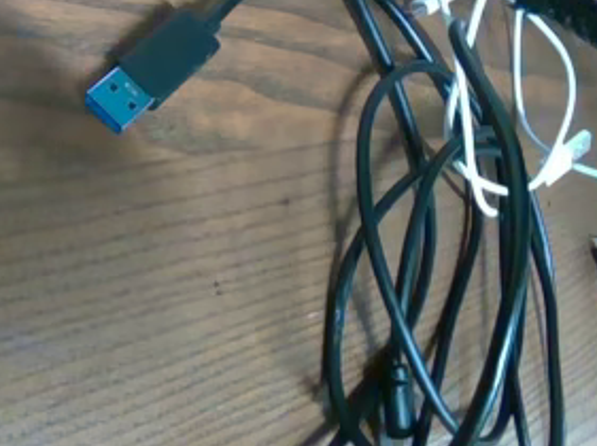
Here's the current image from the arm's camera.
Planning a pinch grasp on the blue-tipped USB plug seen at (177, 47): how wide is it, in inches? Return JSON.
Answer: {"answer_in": 0.6}
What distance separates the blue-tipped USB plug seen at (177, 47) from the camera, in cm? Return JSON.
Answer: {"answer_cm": 18.0}
